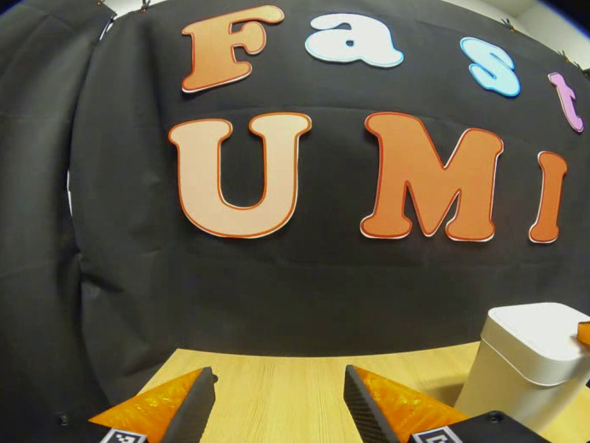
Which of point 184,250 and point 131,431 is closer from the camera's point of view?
point 131,431

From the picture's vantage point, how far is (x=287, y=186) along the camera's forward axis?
1.646ft

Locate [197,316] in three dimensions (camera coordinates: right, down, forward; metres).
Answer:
(-0.216, 0.238, 0.545)

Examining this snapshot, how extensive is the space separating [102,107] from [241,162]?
375mm

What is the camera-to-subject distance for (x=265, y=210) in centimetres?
51.0

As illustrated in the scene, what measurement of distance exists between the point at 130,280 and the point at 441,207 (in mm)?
680

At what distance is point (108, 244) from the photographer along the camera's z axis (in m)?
0.48

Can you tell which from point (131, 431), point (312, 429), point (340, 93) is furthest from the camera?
point (340, 93)

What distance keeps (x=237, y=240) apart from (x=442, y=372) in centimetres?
56.5

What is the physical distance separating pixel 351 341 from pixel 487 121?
2.167ft

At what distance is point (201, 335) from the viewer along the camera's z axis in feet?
1.81

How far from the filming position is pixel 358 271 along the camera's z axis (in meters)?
0.53

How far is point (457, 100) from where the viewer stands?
46.3cm

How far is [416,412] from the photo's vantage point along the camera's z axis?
0.07 meters

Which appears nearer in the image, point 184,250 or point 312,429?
point 312,429

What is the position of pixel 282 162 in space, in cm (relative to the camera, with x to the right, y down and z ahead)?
(-2.2, -12.5, 49.4)

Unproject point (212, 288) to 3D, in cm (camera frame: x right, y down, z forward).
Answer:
(-17.3, 15.7, 53.6)

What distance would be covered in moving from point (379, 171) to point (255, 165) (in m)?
0.23

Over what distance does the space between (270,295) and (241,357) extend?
0.20 metres

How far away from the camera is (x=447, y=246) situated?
0.52 m

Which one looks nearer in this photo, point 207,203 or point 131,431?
point 131,431

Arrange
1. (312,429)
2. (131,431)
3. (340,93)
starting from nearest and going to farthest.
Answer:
(131,431), (312,429), (340,93)

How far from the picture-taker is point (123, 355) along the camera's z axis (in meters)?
0.48
